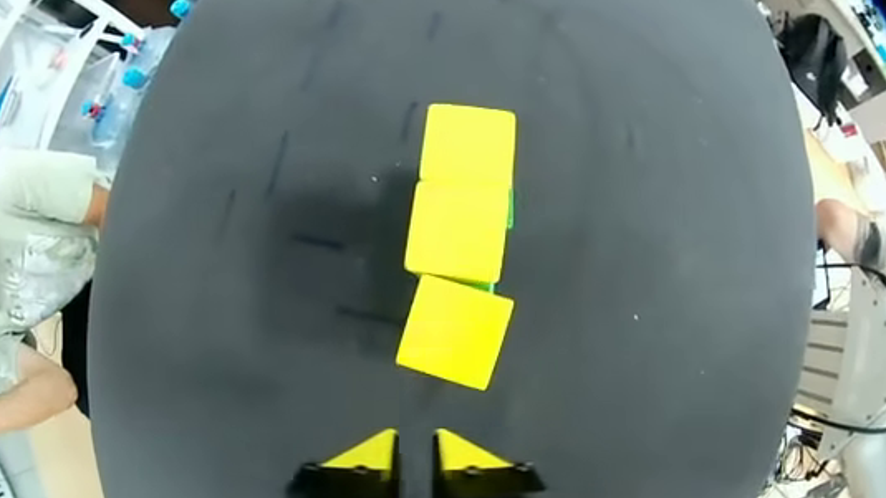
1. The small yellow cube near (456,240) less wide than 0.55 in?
nope
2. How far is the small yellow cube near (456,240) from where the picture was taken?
108 mm
